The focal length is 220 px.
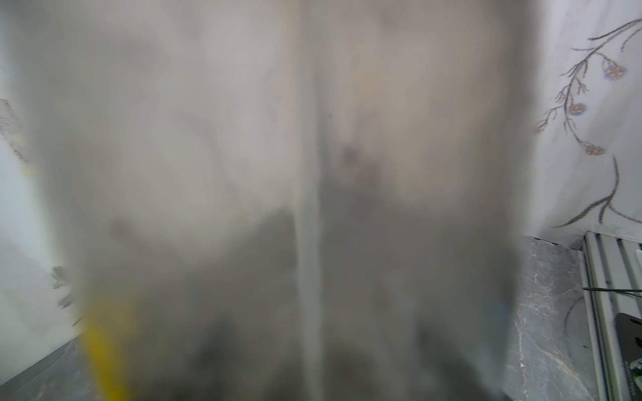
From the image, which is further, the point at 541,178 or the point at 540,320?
the point at 541,178

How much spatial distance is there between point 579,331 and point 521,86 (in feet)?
1.385

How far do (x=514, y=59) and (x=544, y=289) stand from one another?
41.6 centimetres

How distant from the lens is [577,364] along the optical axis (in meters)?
0.306

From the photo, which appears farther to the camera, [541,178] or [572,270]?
[541,178]

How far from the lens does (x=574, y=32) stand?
393mm

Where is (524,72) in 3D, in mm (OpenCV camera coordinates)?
(396, -236, 448)

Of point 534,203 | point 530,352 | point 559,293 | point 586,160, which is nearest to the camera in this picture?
point 530,352

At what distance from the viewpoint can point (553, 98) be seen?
17.28 inches

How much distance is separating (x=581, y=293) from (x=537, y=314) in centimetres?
10.7

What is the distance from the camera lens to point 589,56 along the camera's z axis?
39.5cm

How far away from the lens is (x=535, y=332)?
343 millimetres

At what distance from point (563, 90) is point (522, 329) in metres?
0.420

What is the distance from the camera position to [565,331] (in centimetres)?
34.1

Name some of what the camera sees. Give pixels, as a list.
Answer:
- smoky grey spray bottle (242, 173)

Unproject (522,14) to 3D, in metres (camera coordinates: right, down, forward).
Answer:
(0.367, -0.322, 0.418)

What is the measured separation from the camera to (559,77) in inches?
16.66

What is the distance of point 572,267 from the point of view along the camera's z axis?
43.3 centimetres
